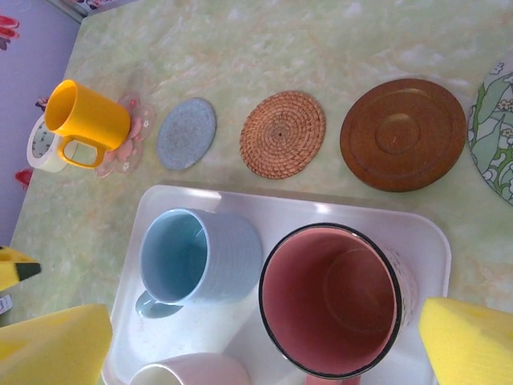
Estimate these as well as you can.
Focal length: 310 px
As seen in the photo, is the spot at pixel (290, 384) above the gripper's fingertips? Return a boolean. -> False.
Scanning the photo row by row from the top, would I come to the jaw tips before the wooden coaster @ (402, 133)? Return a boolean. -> False.
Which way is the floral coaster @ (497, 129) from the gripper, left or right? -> right
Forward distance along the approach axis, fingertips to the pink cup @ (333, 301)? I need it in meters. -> Still 0.148 m.
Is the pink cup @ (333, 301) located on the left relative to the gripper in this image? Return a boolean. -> False
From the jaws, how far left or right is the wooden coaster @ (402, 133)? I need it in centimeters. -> My estimate is 13.3 cm right.
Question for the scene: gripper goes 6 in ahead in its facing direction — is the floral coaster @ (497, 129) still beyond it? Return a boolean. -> True
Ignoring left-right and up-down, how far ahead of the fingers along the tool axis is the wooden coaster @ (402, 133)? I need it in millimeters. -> 219 mm or so.
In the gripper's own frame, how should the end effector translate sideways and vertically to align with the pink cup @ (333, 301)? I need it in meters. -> Shift 0.066 m right and 0.136 m down.
